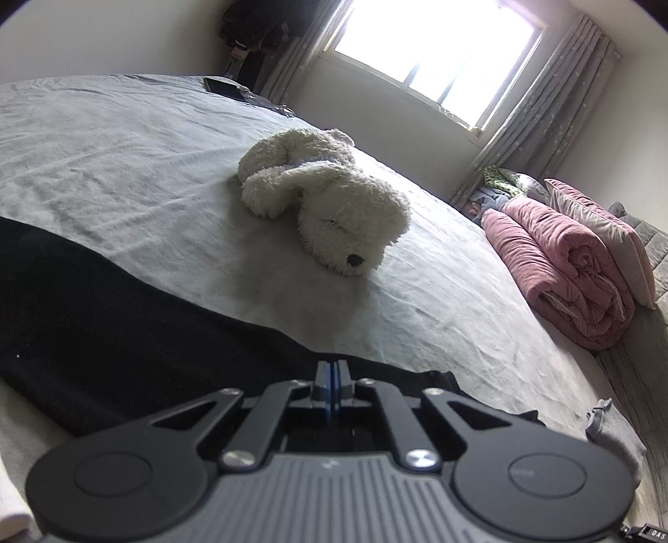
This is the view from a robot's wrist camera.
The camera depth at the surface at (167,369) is 6.3 in.
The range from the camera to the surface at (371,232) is 13.3 in.
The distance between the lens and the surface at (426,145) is 82.0 in.
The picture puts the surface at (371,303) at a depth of 13.5 in.
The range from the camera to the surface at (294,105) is 82.6 in.
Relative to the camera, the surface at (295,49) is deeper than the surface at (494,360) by 53.3 in.
